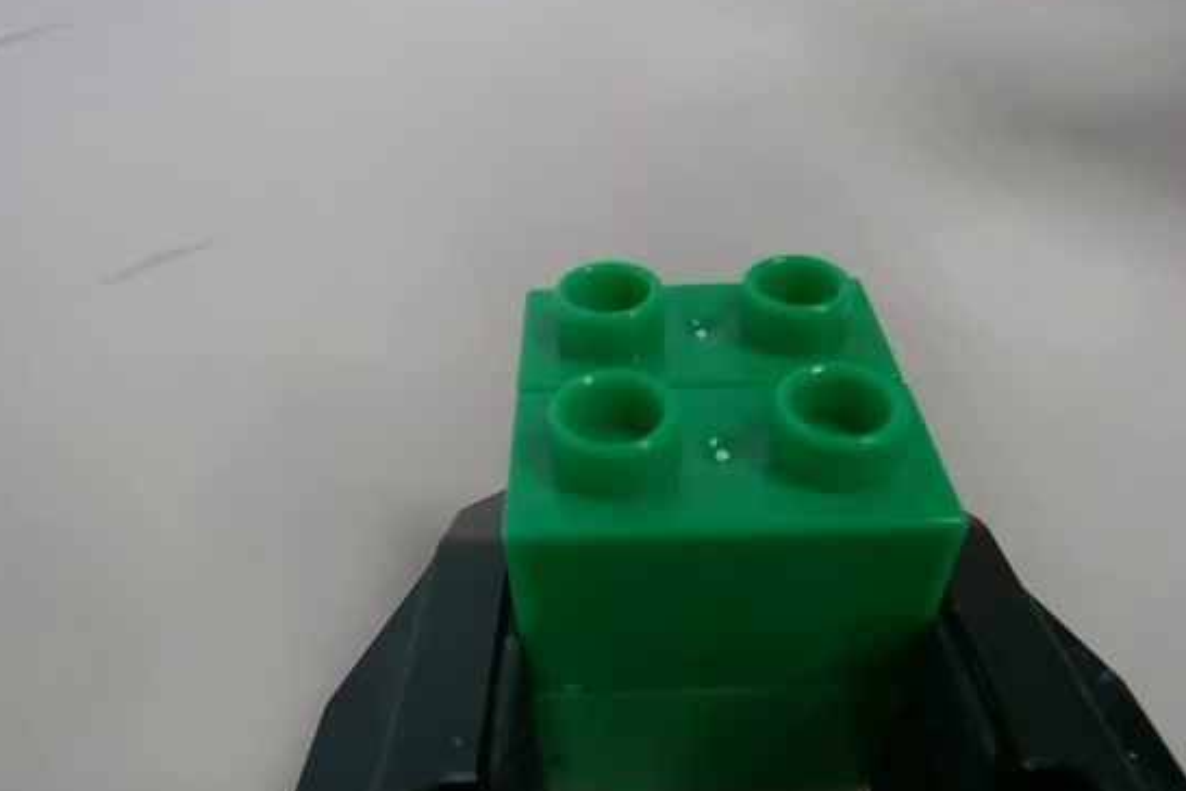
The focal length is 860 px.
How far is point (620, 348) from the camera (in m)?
0.08
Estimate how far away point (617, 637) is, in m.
0.07
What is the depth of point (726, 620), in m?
0.07
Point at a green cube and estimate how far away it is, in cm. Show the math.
Location: (735, 518)
Opposite edges: (505, 536), (965, 519)
Span in pixels = √((965 − 505)² + (536 − 519)²) = 460 px
Actual span ≈ 3.4 cm
Depth = focal length × actual span / span in pixels = 860 × 3.4 / 460 = 6.4 cm
